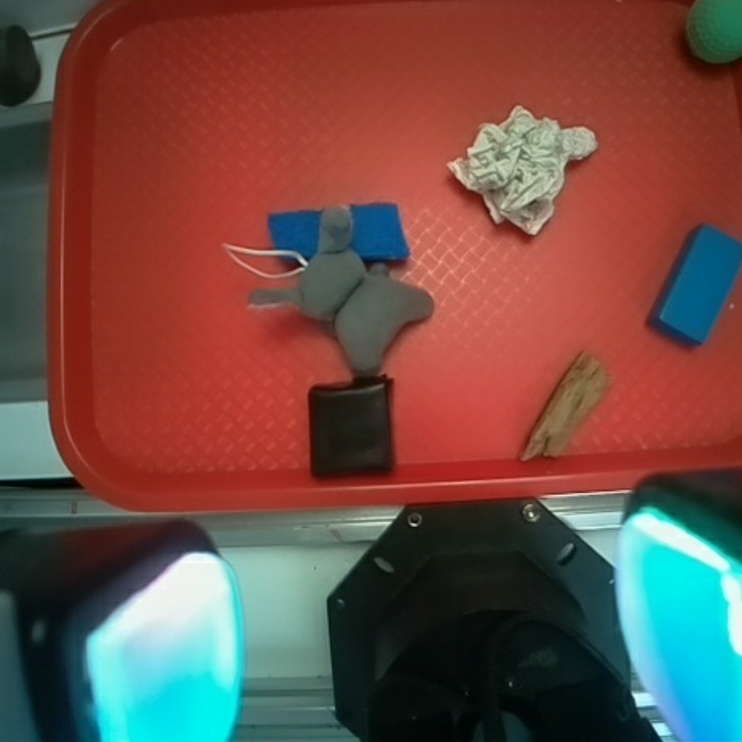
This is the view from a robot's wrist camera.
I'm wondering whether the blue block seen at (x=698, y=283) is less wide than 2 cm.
No.
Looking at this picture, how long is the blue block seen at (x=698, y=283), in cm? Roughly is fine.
6 cm.
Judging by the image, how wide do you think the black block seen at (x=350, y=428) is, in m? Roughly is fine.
0.04 m.
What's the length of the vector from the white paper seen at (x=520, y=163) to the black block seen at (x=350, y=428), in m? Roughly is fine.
0.16 m.
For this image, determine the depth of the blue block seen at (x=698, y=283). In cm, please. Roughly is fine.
27 cm.
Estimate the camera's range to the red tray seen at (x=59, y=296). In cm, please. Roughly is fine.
27 cm.
